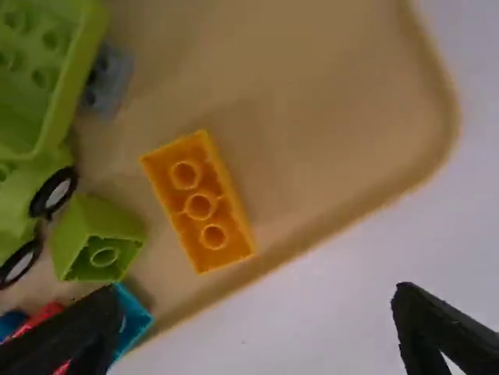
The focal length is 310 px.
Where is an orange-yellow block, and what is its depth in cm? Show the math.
Pixel: (188, 173)
Edges: (173, 143), (230, 264)
Size in pixels = √((230 − 173)² + (264 − 143)²) = 134 px
Real size ≈ 6.1 cm
Distance = focal length × real size / size in pixels = 310 × 6.1 / 134 = 14.1 cm
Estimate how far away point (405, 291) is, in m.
0.088
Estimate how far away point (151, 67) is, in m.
0.142
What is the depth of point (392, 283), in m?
0.174
